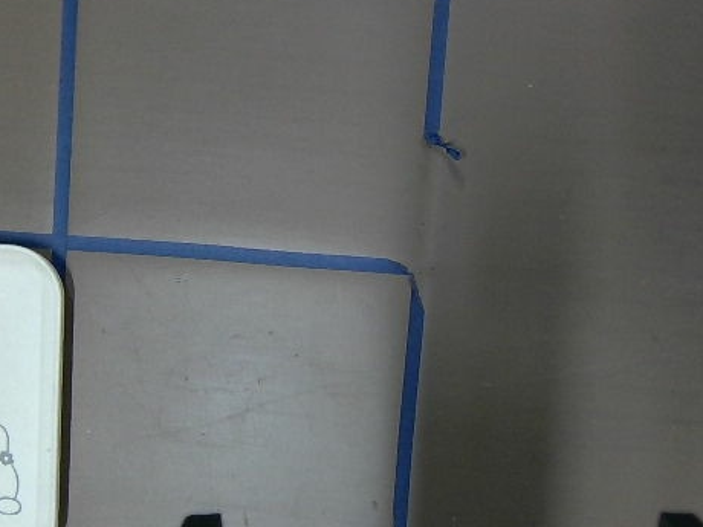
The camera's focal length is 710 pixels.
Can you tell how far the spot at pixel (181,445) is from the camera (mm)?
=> Approx. 487 millimeters
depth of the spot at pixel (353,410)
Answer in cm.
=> Approx. 47.8 centimeters
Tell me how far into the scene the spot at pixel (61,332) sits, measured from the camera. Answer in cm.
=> Approx. 48.1 centimeters
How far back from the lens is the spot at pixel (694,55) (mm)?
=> Approx. 449 millimeters
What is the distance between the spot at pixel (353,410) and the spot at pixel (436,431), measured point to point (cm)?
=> Approx. 5.8 centimeters
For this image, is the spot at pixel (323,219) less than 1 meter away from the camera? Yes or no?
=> Yes
